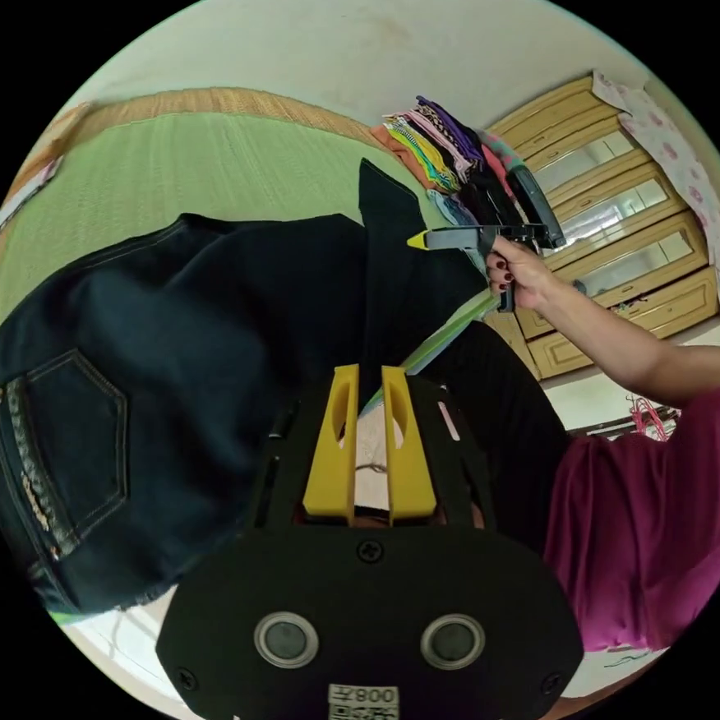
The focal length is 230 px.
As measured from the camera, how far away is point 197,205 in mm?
277

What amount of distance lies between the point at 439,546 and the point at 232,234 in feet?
1.19

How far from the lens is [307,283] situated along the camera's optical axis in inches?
12.44

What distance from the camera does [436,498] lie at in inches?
2.41

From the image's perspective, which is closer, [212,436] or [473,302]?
[212,436]

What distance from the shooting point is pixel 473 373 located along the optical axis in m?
0.55

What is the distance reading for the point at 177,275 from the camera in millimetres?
209

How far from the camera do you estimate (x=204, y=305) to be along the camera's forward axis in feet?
0.72

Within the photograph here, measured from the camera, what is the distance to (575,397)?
160.3 centimetres

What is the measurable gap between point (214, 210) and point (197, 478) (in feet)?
1.27

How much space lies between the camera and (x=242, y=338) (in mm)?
232

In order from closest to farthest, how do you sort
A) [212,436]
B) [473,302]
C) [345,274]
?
[212,436], [345,274], [473,302]

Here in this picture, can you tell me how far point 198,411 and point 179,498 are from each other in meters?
0.08

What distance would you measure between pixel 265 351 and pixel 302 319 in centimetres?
7.2

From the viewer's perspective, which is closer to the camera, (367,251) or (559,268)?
(367,251)

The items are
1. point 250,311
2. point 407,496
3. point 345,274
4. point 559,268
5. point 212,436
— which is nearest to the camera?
point 407,496

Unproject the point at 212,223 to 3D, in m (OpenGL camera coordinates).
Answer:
(-0.221, 0.207, -0.272)

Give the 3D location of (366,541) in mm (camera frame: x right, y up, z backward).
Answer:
(1, -45, -46)

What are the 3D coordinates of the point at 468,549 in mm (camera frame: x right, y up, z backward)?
(27, -47, -41)

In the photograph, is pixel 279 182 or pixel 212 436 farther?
pixel 279 182

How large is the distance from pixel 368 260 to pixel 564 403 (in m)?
2.47

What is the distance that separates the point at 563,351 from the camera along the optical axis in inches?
60.51

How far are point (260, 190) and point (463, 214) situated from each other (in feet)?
2.80
